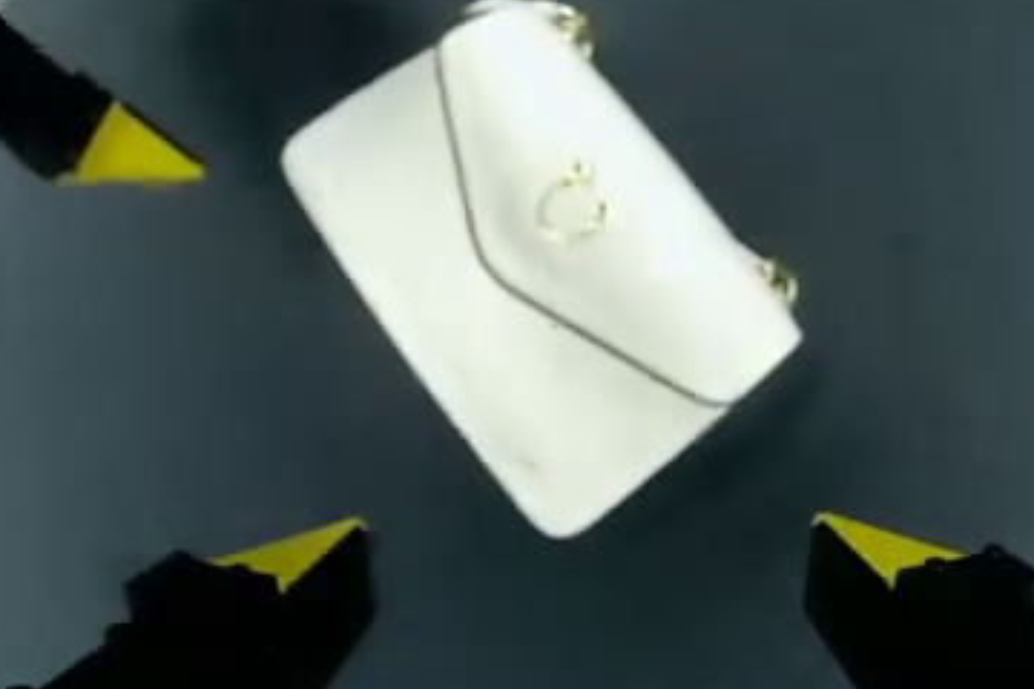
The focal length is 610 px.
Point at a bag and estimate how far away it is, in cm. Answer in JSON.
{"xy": [544, 294], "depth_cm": 22.6}
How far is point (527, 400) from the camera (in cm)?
22.3
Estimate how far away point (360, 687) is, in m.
0.263
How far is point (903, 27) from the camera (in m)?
0.305
